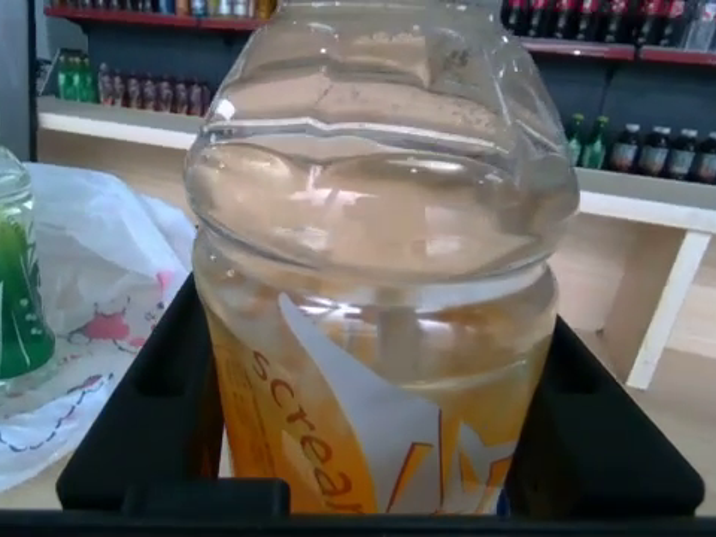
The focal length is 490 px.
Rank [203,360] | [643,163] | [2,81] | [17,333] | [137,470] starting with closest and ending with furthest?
[137,470]
[203,360]
[17,333]
[2,81]
[643,163]

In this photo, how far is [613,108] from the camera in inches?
67.45

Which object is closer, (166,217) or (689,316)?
(166,217)

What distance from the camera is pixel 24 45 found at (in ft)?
1.66

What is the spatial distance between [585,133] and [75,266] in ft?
5.62

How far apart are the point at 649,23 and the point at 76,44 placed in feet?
6.79

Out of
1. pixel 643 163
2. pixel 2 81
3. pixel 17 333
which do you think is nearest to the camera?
pixel 17 333

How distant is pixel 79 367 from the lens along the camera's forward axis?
1.262 feet

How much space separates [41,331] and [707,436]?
539mm

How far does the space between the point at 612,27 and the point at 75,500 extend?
187.6cm

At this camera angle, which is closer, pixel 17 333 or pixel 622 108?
pixel 17 333

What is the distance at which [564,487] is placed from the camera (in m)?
0.07

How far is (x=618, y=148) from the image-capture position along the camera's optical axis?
63.36 inches

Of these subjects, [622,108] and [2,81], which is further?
[622,108]

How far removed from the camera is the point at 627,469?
0.07 meters

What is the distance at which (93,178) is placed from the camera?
42.9 cm

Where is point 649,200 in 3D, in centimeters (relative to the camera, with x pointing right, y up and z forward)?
(23.7, 5.6, 42.0)

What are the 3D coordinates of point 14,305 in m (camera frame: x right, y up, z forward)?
(-0.248, -0.026, 0.331)

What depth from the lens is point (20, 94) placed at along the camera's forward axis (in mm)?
511

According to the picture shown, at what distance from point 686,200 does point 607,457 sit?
440 millimetres

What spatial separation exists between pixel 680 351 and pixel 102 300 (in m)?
0.60

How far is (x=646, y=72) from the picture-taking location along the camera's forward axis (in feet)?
5.43

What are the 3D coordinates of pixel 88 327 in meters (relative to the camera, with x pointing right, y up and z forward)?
(-0.251, -0.055, 0.434)
